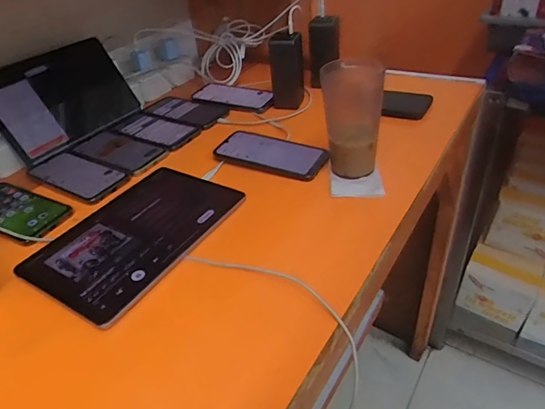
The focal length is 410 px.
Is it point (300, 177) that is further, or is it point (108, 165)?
point (108, 165)

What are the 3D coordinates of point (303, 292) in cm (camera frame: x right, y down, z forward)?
(3.2, 8.9, 42.2)

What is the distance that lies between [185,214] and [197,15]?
707 mm

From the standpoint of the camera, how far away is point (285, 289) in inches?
16.90

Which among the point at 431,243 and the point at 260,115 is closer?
the point at 260,115

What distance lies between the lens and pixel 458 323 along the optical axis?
112.2cm

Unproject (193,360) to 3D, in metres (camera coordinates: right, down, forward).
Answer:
(-0.081, 0.159, 0.421)

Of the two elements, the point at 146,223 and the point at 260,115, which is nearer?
the point at 146,223

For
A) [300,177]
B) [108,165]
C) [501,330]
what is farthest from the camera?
[501,330]

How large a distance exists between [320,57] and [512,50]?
34.7cm

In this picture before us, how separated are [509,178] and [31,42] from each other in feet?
3.92

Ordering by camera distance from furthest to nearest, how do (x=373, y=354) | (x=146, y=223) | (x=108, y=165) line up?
1. (x=373, y=354)
2. (x=108, y=165)
3. (x=146, y=223)

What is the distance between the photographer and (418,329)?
45.25 inches

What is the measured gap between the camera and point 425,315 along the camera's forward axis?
1.10m

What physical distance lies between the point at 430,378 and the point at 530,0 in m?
0.97

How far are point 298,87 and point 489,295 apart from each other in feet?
2.57

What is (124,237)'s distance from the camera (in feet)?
1.68

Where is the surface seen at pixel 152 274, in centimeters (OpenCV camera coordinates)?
(-13.4, 7.8, 45.8)

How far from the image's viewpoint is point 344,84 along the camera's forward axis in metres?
0.53

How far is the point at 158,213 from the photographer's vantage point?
0.54m

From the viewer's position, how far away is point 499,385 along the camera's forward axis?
1157 millimetres

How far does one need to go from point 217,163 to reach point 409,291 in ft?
2.54

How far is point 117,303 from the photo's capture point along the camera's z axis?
16.94 inches
